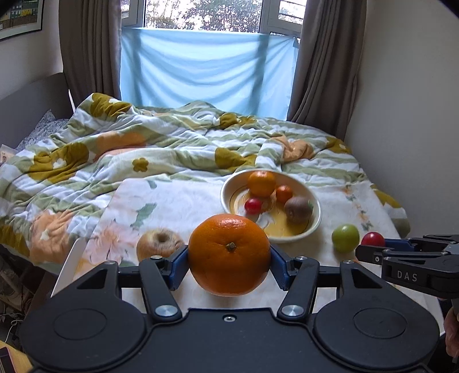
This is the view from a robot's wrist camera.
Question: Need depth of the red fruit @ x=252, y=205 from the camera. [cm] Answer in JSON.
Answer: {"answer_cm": 38.3}

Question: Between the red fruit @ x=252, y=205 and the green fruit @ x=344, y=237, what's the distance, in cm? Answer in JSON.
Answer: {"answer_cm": 17.7}

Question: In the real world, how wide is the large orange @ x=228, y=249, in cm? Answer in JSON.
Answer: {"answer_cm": 4.9}

